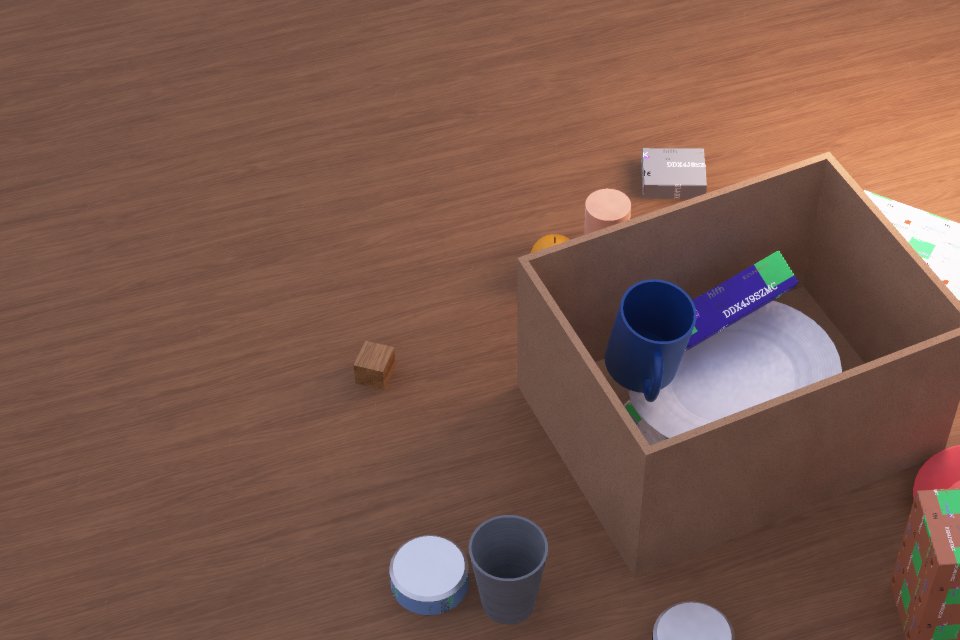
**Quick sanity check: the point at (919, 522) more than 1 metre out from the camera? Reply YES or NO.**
YES

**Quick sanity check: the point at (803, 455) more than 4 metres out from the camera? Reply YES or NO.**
NO

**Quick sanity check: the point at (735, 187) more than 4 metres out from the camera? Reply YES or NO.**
NO

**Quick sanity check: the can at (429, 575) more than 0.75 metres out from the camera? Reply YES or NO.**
YES

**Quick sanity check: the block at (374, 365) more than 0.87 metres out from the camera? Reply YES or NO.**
YES

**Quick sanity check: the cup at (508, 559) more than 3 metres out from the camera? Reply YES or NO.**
NO

